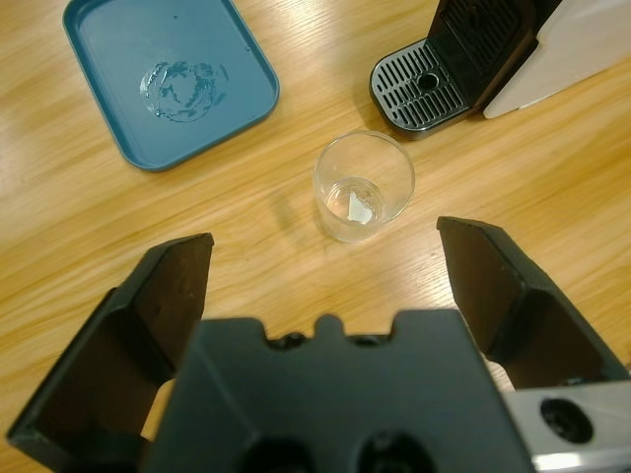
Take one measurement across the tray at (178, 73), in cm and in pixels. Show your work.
Real span ≈ 17.1 cm
Edges: (94, 96), (245, 24)
Span in the image = √((245 - 94)² + (96 - 24)²) = 167 px
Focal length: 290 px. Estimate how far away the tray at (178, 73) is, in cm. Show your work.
Distance = focal length · real span / span in the image = 290 · 17.1 / 167 = 29.7 cm
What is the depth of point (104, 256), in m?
0.28
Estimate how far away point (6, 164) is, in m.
0.29
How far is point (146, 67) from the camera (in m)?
0.30
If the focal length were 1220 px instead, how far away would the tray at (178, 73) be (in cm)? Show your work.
Distance = focal length · real span / span in the image = 1220 · 17.1 / 167 = 124.9 cm
